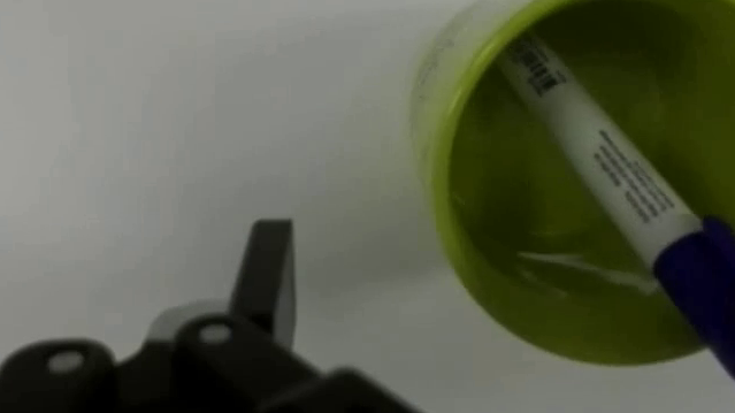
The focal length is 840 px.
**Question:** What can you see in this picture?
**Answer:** A lime-green cup holding a white marker with a dark blue cap sits on a white surface, with part of your black gripper showing at the lower left.

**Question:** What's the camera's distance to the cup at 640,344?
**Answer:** 19.6 centimeters.

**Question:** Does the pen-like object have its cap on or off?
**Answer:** Cap on

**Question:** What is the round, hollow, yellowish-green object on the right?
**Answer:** A cup

